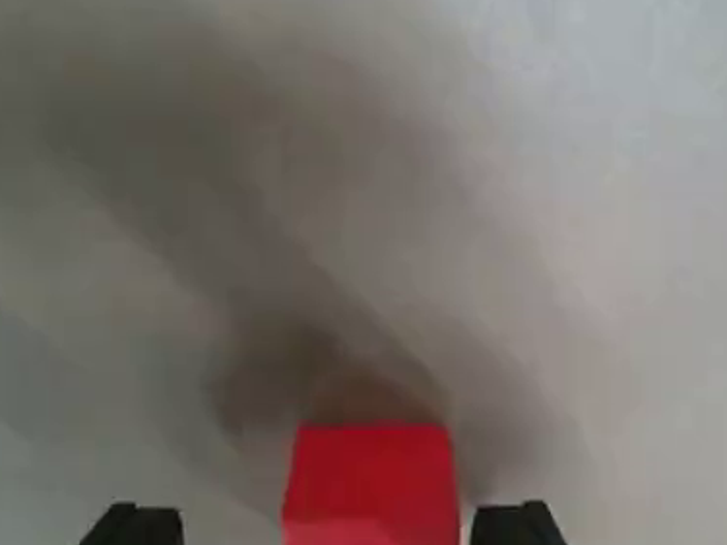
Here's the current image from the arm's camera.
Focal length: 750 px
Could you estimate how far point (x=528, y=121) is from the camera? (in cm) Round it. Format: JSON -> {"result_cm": 15}
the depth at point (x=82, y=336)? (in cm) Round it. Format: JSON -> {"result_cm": 17}
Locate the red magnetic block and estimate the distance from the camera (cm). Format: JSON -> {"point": [371, 534], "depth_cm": 14}
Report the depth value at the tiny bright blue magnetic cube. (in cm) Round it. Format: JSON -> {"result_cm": null}
